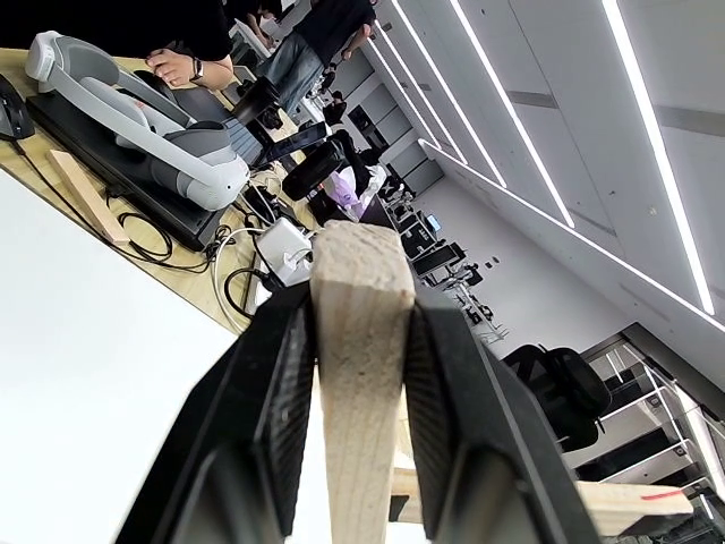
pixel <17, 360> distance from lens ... 24cm
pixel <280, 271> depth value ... 58cm
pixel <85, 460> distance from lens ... 24cm
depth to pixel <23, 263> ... 29cm
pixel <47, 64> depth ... 38cm
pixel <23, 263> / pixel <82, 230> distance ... 8cm
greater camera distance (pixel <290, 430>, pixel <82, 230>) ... pixel <82, 230>
